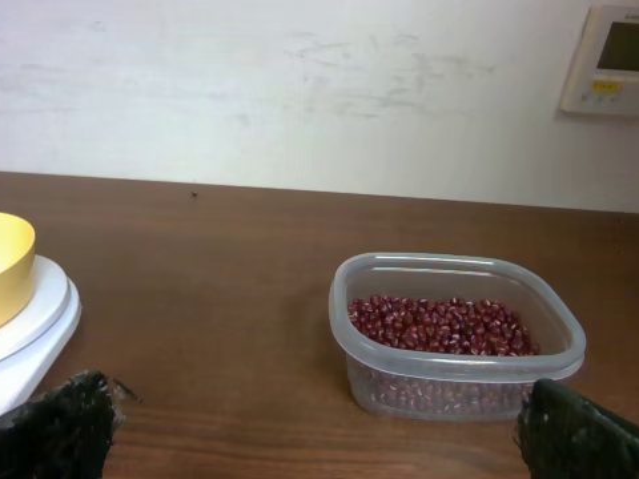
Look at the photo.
1. Set the gripper width for the bowl at pixel column 416, row 385: how wide is it?
15.8 cm
2. Where along the depth axis is the bowl at pixel column 416, row 385, counting from the camera?
26.5 cm
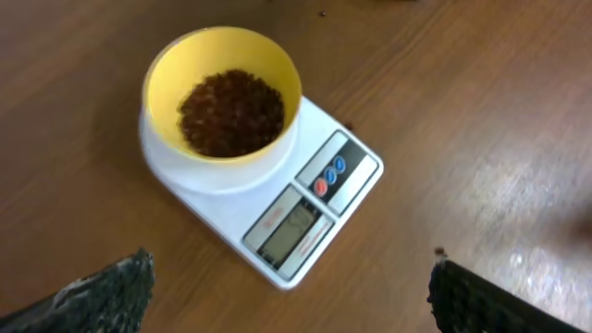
3. Where along the depth axis is the bowl, counting from the camera?
26.5 cm
